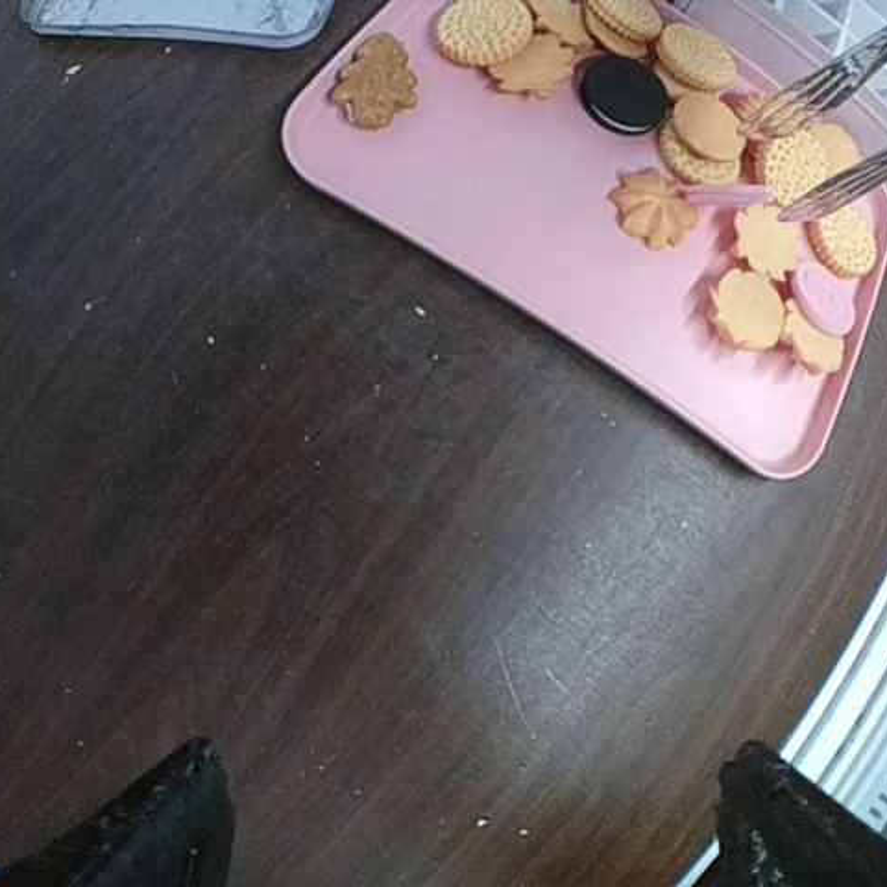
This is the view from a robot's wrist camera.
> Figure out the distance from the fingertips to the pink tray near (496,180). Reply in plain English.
The gap between the jaw tips and the pink tray near (496,180) is about 25.5cm.
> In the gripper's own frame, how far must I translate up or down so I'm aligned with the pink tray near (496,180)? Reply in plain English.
For the arm to point straight at the pink tray near (496,180), its up/down shift in gripper coordinates is 9.5cm up.
